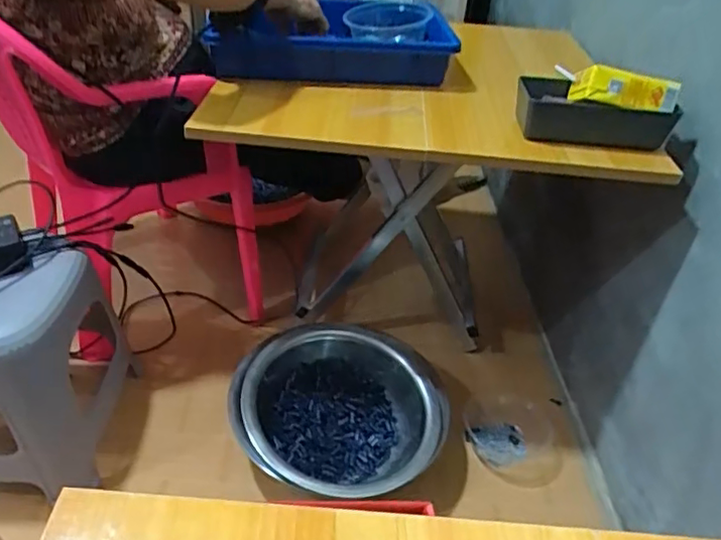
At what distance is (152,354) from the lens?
108.6cm

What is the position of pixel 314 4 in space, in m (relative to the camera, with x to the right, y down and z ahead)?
(-0.068, -0.386, 0.854)

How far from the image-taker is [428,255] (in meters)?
1.614

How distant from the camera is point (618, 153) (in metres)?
0.754

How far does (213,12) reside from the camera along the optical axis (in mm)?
793

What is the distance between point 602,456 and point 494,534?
72.4 centimetres

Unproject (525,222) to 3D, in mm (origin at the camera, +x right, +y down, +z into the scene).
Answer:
(419, -122, 1542)

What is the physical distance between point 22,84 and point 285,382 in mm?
597

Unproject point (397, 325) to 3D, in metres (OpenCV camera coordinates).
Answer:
(0.074, 0.114, 1.210)

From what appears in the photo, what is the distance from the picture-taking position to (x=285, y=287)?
1.503 m

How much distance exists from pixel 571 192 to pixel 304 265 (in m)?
0.636

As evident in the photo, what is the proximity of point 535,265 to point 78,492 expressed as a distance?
142.9 cm

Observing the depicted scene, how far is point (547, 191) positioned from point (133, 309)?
96.2cm

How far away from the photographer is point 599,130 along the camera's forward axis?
0.751m

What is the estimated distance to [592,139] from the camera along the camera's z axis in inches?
29.97

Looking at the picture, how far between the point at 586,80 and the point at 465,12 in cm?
113.4

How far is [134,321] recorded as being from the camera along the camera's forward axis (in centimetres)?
118.4

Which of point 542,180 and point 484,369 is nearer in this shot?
point 484,369

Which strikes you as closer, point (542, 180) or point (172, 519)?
point (172, 519)

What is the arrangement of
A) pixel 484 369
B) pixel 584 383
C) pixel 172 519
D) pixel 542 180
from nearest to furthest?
pixel 172 519 → pixel 584 383 → pixel 484 369 → pixel 542 180

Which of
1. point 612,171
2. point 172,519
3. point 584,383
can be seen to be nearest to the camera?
point 172,519

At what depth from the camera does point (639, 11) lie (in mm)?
951
